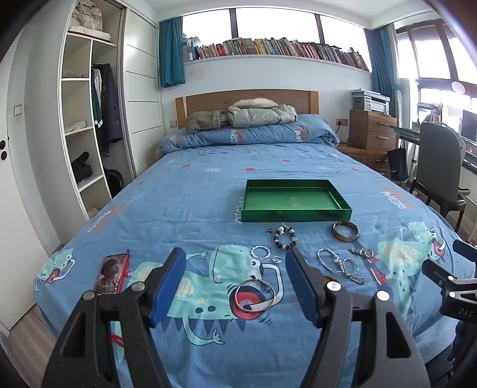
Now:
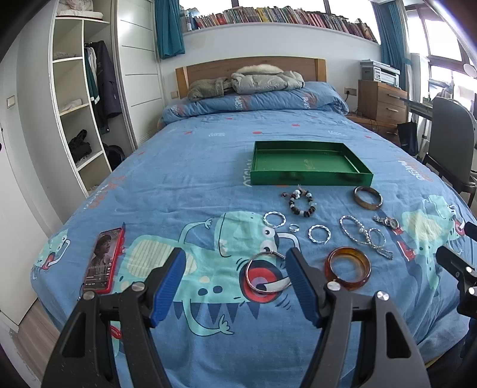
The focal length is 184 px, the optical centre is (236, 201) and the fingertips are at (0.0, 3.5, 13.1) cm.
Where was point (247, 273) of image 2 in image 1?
[236, 296]
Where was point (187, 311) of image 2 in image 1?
[186, 325]
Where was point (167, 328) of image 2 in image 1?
[169, 339]
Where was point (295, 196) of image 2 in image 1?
[279, 232]
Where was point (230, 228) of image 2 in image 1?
[222, 259]
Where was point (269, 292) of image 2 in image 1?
[254, 311]
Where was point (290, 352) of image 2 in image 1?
[271, 359]
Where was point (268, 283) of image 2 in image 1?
[253, 304]
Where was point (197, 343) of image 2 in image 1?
[194, 351]
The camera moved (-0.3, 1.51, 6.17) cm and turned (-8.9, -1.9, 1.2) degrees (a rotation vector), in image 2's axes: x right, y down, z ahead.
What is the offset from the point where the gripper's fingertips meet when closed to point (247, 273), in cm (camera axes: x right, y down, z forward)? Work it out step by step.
Same point in image 1: (236, 296)
Lens distortion: too large to triangulate
Depth ≈ 24.8 cm
Right of the camera ≈ 1.6 cm
Down from the camera ≈ 10.4 cm
From the fingertips = (right, down, depth) − fingertips = (1.6, 10.4, 24.8) − (0.0, 3.5, 13.1) = (1.6, 6.9, 11.7) cm
Between the fingers? no
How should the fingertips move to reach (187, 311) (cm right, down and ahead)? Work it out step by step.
Same point in image 1: (186, 325)
Lens distortion: too large to triangulate
Depth ≈ 20.7 cm
Right of the camera ≈ -6.5 cm
Down from the camera ≈ 14.7 cm
From the fingertips = (right, down, depth) − fingertips = (-6.5, 14.7, 20.7) − (0.0, 3.5, 13.1) = (-6.5, 11.2, 7.6) cm
Between the fingers? no
